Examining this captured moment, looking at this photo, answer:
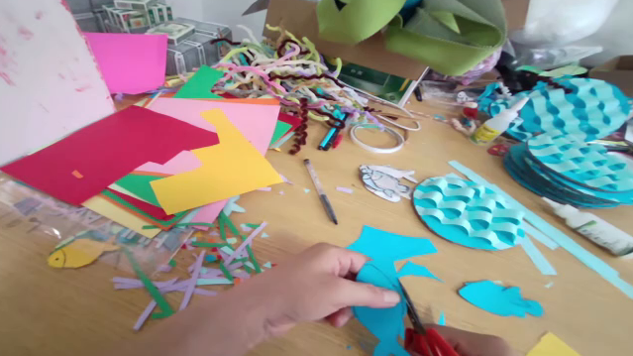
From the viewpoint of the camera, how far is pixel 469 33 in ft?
1.332

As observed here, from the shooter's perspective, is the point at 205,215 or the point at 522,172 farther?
the point at 522,172

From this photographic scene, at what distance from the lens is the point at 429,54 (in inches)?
15.44

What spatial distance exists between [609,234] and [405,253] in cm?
26.8

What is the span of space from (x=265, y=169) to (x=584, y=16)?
2.669 feet

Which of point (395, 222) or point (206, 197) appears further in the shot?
point (395, 222)

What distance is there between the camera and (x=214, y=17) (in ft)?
4.011

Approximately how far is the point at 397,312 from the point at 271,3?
61.3cm

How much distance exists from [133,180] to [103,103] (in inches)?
6.99

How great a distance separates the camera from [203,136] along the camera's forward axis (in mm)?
424

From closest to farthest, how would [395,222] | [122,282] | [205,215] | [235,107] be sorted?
[122,282] < [205,215] < [395,222] < [235,107]

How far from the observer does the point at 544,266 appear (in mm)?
402

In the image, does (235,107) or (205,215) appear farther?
(235,107)

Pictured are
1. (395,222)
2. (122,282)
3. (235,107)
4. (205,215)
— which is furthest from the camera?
(235,107)

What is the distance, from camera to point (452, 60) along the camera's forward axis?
0.385 meters

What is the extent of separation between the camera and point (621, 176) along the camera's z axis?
0.480 metres

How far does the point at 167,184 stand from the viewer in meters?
0.353

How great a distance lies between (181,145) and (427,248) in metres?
0.352

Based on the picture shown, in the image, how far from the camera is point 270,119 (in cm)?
47.3

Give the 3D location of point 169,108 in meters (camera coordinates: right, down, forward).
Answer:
(-0.232, -0.145, 0.457)

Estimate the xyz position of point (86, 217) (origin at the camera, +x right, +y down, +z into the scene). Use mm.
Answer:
(-246, 56, 306)

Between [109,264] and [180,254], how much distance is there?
6.6cm

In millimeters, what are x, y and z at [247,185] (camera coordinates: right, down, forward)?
(-88, 12, 379)
